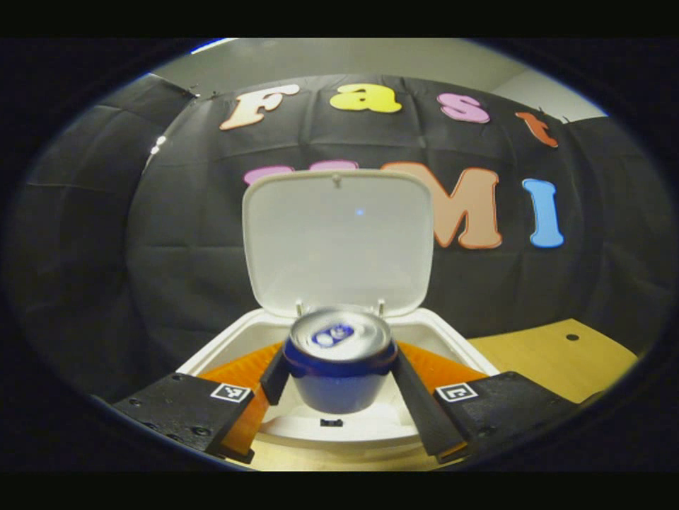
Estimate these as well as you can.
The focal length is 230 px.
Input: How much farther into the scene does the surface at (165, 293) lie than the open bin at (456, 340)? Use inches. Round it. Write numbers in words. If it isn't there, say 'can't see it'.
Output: Seventeen inches
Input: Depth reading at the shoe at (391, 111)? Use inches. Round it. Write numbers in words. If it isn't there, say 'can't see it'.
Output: can't see it
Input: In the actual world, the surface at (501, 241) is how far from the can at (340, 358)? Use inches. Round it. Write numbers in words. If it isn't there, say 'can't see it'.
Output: Twenty-five inches
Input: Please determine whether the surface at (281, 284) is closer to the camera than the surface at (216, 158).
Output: Yes
